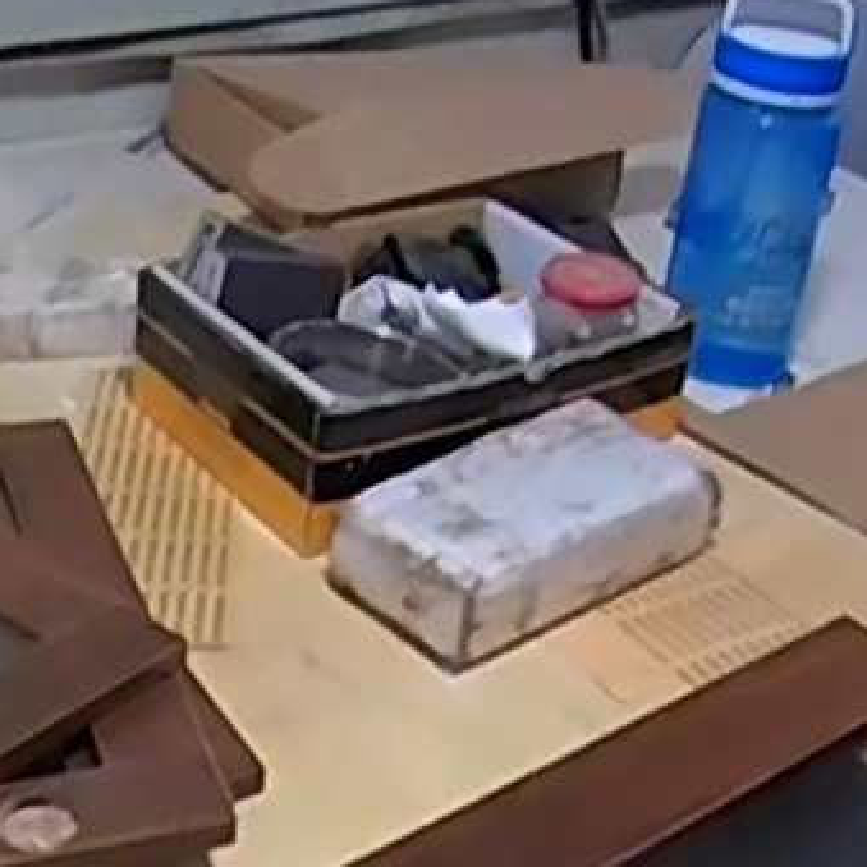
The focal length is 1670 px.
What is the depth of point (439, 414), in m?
1.037
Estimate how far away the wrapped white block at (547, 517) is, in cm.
95.8
